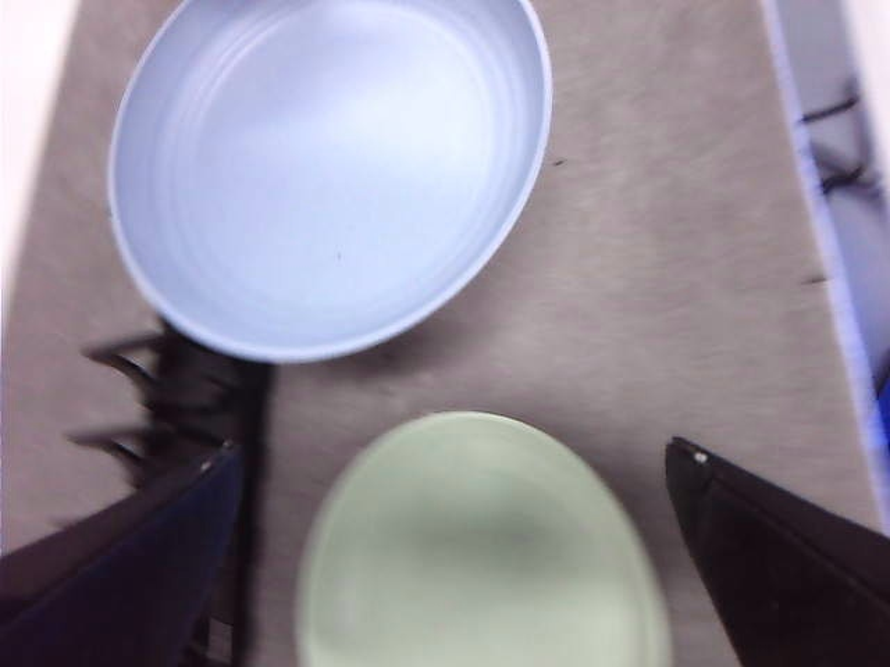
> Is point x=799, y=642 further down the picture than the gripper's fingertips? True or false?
True.
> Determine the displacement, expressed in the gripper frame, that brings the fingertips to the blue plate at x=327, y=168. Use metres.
0.063 to the left, 0.040 up and 0.203 forward
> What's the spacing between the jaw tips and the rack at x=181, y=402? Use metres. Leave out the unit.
0.374
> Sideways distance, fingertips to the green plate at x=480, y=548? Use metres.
0.013 to the right
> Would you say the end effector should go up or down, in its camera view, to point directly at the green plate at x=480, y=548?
down
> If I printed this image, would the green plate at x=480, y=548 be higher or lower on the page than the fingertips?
Lower.
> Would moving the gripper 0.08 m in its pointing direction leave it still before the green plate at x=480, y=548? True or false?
True.
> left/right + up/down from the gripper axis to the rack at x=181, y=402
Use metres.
0.195 to the left and 0.131 down
